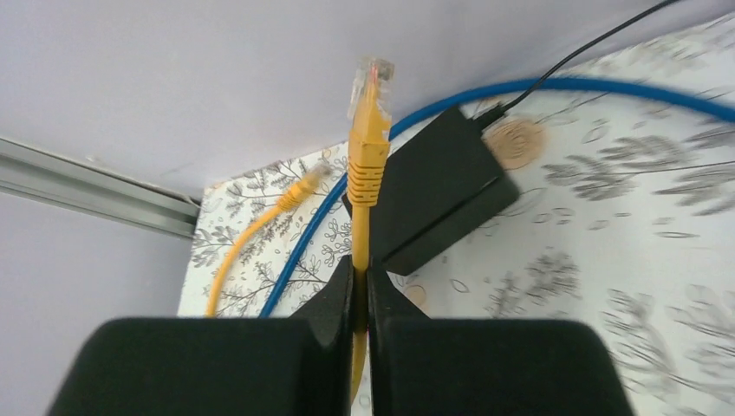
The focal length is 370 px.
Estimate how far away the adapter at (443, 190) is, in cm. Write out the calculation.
Actual span ≈ 5.1 cm
Endpoints: (409, 141), (471, 230)
Apparent span = √((471 − 409)² + (230 − 141)²) = 108 px
Depth = focal length × actual span / apparent span = 370 × 5.1 / 108 = 17.5 cm
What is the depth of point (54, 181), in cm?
28.7
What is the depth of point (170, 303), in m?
0.358
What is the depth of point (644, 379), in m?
0.124
